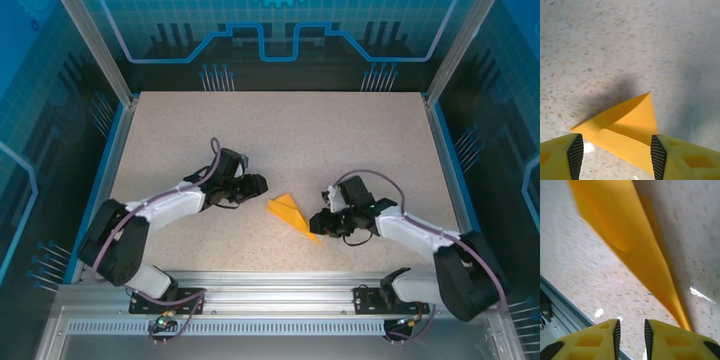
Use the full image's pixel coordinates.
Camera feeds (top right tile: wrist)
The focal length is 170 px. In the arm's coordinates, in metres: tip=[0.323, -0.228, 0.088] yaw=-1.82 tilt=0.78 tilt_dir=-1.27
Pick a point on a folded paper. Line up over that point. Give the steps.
Folded paper: pixel (626, 125)
Where the gripper would land: (561, 110)
Error right in the picture ≈ 0.050 m
Error up in the picture ≈ -0.016 m
Picture right, in the arm's axes = (cos(yaw), sin(yaw)) = (cos(-1.82), sin(-1.82)) = (-0.247, -0.969)
Picture up, in the arm's axes = (-sin(yaw), cos(yaw)) = (0.969, -0.247)
Move = error right × picture right + error up × picture up = 0.050 × (-0.247, -0.969) + (-0.016) × (0.969, -0.247) = (-0.028, -0.044) m
Goal = tip + move = (0.323, -0.228) + (-0.028, -0.044) = (0.295, -0.272) m
Distance to move = √((-0.028)² + (-0.044)²) = 0.052 m
Lined up to begin with (within 0.02 m)? 0.052 ≥ 0.02, so no
